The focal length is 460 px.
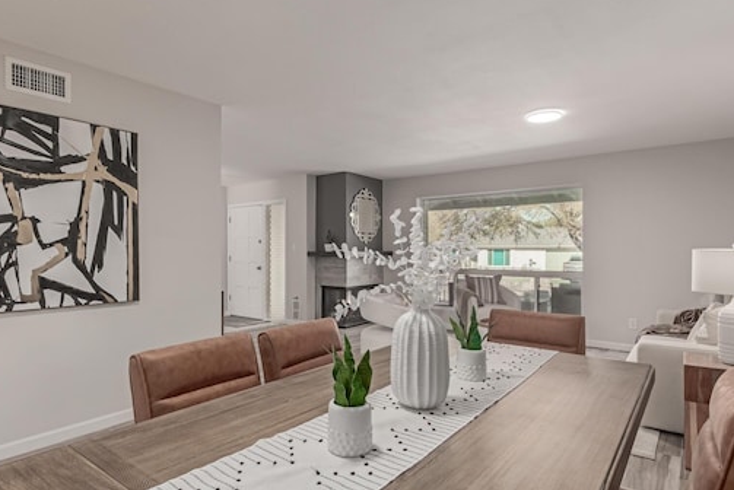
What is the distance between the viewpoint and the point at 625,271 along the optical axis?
5.75 meters

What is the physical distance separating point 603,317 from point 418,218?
5.36 meters

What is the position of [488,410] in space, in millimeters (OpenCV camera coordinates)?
(356, 493, 1396)

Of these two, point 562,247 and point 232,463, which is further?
point 562,247

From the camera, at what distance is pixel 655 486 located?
2.43 metres

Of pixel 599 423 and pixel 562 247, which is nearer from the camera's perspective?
pixel 599 423

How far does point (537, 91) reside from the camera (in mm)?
3449

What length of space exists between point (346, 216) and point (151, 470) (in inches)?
231

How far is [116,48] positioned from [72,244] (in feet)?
3.98

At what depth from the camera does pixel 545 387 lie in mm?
1646

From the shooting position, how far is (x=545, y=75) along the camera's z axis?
124 inches

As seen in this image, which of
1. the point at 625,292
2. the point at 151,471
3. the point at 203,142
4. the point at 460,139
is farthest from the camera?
the point at 625,292

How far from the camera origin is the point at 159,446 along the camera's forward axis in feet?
3.53

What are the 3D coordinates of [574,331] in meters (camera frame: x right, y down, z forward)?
(1.02, 0.43, 2.36)

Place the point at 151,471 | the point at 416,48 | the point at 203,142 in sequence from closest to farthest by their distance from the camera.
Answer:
the point at 151,471 < the point at 416,48 < the point at 203,142

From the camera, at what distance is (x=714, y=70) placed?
314cm

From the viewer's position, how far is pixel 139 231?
3078 millimetres

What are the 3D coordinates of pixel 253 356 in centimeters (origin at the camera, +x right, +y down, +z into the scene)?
(-44, 43, 173)

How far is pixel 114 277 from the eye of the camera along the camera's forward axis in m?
2.92

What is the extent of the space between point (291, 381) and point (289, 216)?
5.80 m

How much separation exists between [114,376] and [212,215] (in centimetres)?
137

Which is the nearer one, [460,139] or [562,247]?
[460,139]

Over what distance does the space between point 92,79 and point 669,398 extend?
423 cm
